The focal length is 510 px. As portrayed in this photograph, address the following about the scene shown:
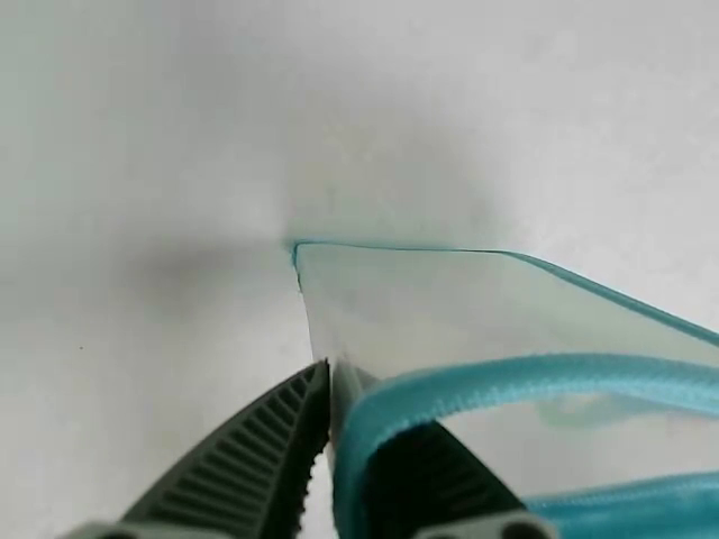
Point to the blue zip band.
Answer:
[516,375]

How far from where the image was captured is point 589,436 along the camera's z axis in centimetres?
31.3

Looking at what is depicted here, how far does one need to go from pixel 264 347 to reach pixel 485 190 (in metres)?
0.171

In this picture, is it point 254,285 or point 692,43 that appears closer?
point 254,285

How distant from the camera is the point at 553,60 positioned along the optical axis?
0.347m

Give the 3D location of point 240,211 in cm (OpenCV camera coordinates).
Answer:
(-7.3, -3.7, 30.9)

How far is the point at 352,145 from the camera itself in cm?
32.3

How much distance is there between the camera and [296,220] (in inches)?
12.29

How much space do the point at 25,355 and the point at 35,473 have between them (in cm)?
6.4

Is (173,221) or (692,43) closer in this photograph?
(173,221)

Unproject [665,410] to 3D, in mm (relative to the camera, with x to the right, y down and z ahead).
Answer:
(185, 84, 309)

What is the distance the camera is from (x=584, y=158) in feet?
1.113

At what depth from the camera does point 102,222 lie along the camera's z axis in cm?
29.9

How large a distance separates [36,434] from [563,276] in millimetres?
318

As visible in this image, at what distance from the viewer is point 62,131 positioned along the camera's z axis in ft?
1.001

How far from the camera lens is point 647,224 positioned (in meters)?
0.337

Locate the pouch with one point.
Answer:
(472, 303)

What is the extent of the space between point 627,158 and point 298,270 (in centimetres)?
23.2
